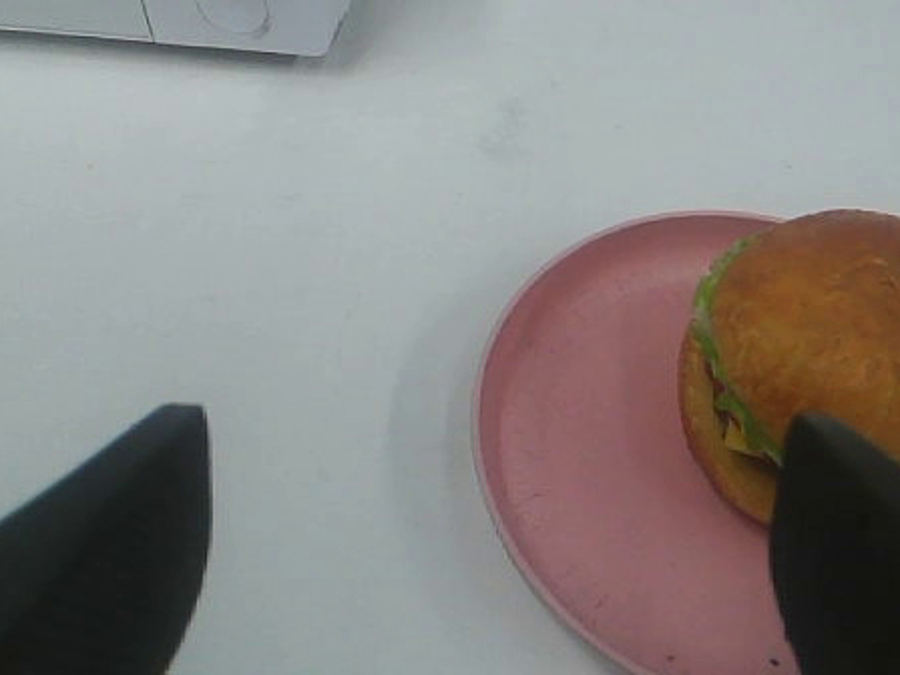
> To get the tool pointing straight at the pink plate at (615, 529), which way do I go and by how much, in meters?
right by 0.045 meters, down by 0.167 meters
> How far forward, along the gripper's axis, is the burger from the tips of the jaws, in meters?
0.179 meters
> Left or right of the gripper: the burger?
right
> Quick one: lateral offset from the jaws to the round button at (232, 5), in meters?
left by 0.126 meters
> Depth reading at the pink plate, in meters?
0.371 meters
